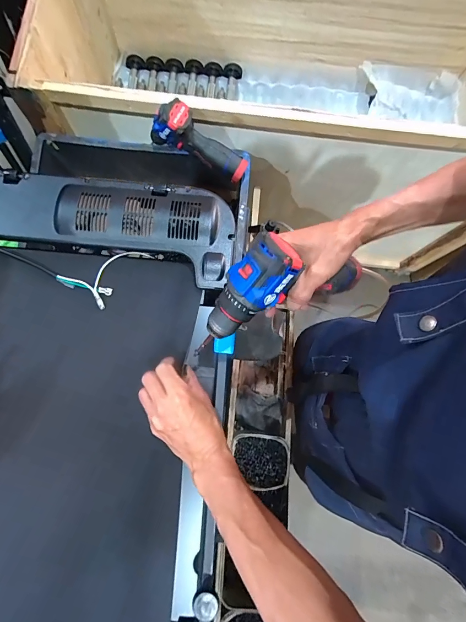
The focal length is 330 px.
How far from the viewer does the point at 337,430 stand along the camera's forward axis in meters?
0.456

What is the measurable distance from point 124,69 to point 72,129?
56.3cm

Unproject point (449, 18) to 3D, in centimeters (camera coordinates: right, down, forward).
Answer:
(68.5, -92.8, 104.2)

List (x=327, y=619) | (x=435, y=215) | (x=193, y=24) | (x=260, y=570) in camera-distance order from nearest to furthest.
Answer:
(x=327, y=619)
(x=260, y=570)
(x=435, y=215)
(x=193, y=24)

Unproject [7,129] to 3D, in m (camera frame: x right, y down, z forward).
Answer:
(-0.434, -0.349, 0.616)

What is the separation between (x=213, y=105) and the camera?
64.6cm

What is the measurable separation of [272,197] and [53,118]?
0.606 metres

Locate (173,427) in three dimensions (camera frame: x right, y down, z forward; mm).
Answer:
(-75, 145, 415)

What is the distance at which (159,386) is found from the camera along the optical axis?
42.5 cm

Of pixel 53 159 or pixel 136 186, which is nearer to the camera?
pixel 136 186

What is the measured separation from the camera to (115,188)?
0.509 m

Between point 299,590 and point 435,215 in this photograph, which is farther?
point 435,215

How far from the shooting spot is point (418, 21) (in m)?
1.042

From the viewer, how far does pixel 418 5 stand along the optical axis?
0.996 meters

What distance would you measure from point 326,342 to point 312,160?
1.579 feet

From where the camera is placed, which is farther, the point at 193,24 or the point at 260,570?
the point at 193,24

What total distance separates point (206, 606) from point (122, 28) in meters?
1.497

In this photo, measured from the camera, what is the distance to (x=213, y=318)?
1.313ft

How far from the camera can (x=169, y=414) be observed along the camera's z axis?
1.353 feet

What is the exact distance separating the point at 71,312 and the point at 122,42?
110.3cm

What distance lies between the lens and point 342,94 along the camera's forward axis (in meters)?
1.199

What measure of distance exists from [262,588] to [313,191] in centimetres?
87.1

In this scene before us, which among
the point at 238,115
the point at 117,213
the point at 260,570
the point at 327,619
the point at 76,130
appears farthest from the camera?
the point at 76,130
